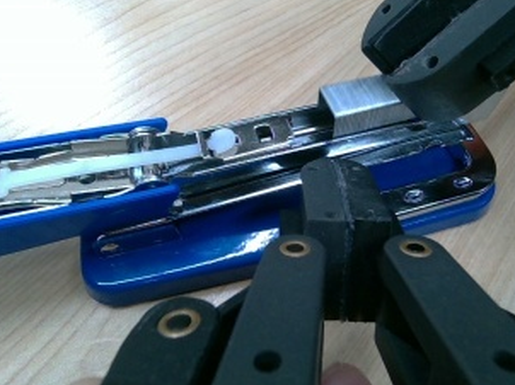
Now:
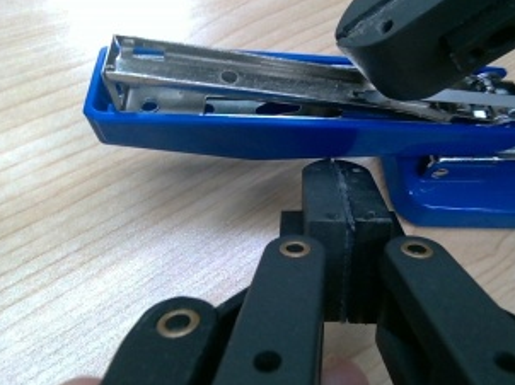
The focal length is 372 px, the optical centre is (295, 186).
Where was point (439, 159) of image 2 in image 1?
[98, 236]
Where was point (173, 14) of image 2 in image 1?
out of view
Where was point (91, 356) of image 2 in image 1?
out of view
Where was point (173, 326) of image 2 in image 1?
on the gripper
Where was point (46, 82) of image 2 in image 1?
out of view
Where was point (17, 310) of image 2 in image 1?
out of view
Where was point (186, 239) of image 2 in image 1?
out of view
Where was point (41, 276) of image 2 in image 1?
out of view
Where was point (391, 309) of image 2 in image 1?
on the gripper
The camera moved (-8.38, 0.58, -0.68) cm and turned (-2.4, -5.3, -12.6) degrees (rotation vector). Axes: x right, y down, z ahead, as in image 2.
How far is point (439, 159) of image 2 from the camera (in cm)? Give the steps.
In image 1: (98, 236)
Lens distortion: small
Corrected for the turn = (98, 236) rotated by (2.4, 5.3, 12.6) degrees = (136, 180)
Disparity in x = 136 − 439 = -303 px
Pixels from centre = 136 − 295 = -159 px
Depth = (focal length × move right − pixels from centre × move ahead) / disparity = (372 × (-8.38) − (-159) × (-0.68)) / (-303) = (-3117.36 − 108.12) / (-303) = -3225.48 / (-303) = 10.6 cm
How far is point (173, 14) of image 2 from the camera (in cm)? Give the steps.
In image 1: out of view, so can't triangulate
Depth by eye ≈ 15.6 cm
